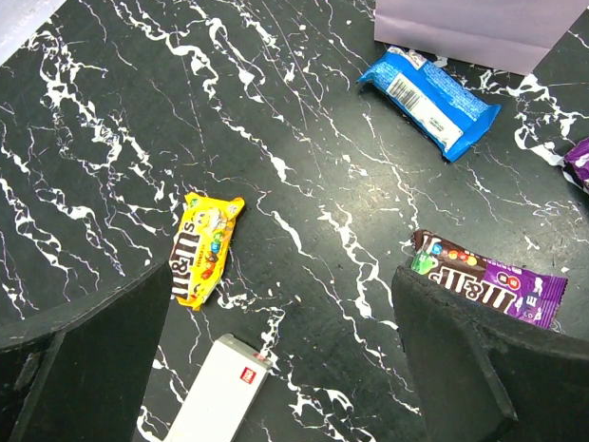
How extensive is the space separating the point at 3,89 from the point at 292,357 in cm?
48.5

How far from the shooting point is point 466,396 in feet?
0.29

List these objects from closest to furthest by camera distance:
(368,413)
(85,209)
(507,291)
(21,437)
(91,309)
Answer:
(21,437) → (91,309) → (507,291) → (368,413) → (85,209)

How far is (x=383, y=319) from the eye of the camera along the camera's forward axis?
1.151 feet

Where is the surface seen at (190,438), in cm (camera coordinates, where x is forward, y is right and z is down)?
(33.0, -9.4, 19.8)

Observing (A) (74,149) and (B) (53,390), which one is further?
(A) (74,149)

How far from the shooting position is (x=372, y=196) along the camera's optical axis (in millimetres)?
366

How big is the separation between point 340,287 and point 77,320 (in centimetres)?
29.6

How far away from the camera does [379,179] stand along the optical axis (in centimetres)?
36.7

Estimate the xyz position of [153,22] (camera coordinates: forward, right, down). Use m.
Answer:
(0.434, -0.166, -0.234)

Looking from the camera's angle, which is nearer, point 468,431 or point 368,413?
point 468,431

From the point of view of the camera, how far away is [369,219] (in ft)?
1.20

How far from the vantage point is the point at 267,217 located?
1.251 feet

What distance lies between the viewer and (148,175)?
41.0 centimetres

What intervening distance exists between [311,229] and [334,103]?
132 mm

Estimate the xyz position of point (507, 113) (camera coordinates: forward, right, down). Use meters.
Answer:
(0.354, 0.201, -0.101)

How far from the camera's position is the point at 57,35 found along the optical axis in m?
0.46

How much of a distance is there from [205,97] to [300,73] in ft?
0.35

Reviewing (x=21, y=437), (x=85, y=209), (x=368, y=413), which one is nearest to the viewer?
(x=21, y=437)

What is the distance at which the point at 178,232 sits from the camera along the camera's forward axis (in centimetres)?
37.4

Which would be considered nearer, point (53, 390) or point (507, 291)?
point (53, 390)

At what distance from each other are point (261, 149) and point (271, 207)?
63 mm

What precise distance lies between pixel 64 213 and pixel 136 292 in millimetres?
380
